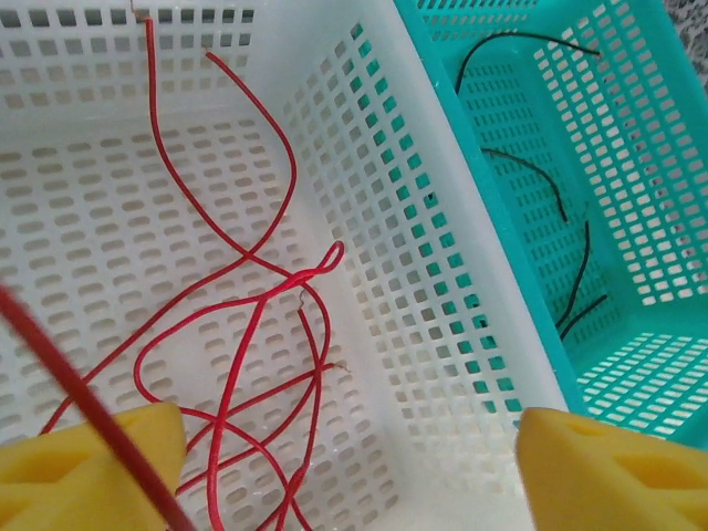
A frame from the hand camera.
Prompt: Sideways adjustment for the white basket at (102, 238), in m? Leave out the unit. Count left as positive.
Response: +0.127

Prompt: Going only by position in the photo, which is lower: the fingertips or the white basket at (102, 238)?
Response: the fingertips

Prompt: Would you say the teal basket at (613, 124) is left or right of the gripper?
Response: right

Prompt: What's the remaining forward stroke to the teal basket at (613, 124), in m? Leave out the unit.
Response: 0.318

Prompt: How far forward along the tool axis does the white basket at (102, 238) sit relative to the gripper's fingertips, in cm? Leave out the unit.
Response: 13.6

